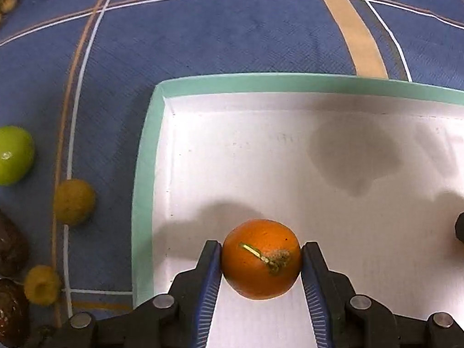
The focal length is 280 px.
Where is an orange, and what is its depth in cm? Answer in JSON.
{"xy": [262, 256], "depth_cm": 10.5}
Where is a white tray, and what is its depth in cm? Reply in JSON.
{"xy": [371, 169], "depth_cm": 15.7}
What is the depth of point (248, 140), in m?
0.16
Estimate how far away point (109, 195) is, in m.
0.14
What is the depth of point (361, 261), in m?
0.14
